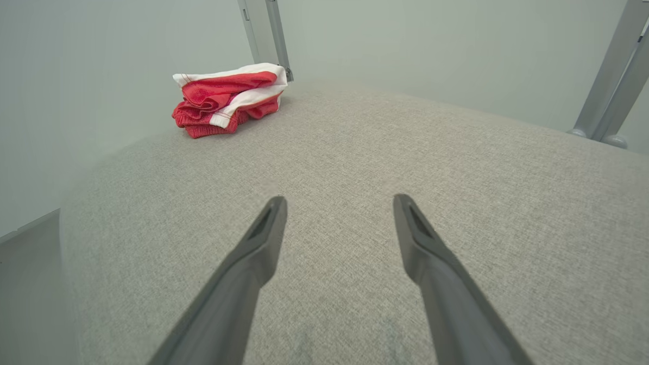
Query: Please verify whether the lens is less than 20 cm from pixel (x=327, y=182).
Result: no
Query: Please verify whether the lens is less than 30 cm from pixel (x=574, y=273).
Result: yes
Query: Please verify whether the lens is less than 30 cm from pixel (x=359, y=242).
Result: yes
Query: Please verify whether the lens is less than 20 cm from pixel (x=263, y=102).
Result: no
Query: Please verify whether the lens is less than 20 cm from pixel (x=210, y=169).
Result: no
